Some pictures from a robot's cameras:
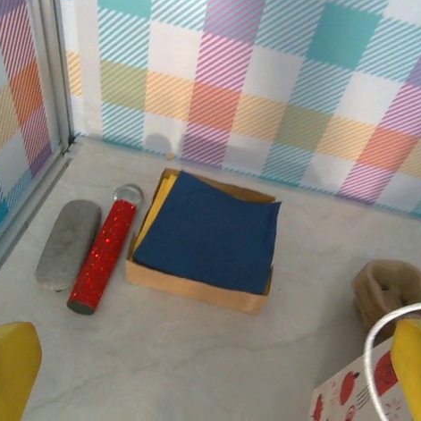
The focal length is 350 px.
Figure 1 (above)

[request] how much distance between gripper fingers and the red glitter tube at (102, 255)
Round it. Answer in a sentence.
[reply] I estimate 0.44 meters.
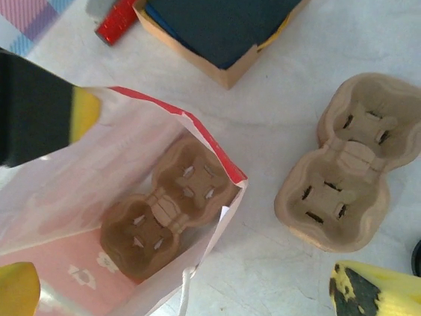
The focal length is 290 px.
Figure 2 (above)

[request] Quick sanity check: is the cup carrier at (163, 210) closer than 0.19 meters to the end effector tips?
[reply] No
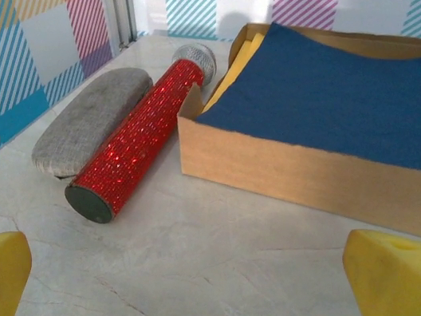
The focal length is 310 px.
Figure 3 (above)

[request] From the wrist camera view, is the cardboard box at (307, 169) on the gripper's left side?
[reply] No
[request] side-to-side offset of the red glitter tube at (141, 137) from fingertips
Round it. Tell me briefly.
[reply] 0.03 meters left, roughly.
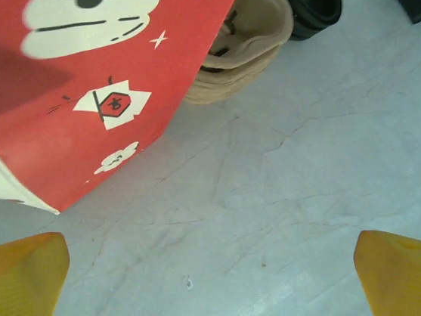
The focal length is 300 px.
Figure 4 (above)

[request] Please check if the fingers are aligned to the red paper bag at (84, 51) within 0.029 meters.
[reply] No
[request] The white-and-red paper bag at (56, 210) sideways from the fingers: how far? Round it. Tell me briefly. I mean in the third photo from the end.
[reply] Around 0.12 meters left.
